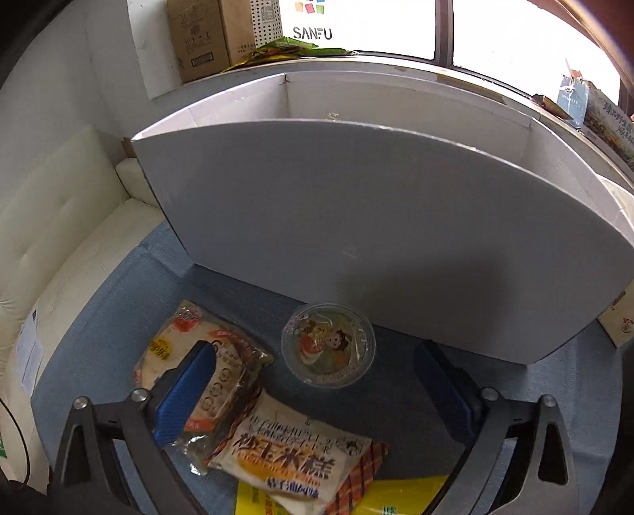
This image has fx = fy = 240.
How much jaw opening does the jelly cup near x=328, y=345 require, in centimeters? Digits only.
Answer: 4.7
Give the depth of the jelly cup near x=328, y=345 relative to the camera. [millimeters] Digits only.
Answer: 116
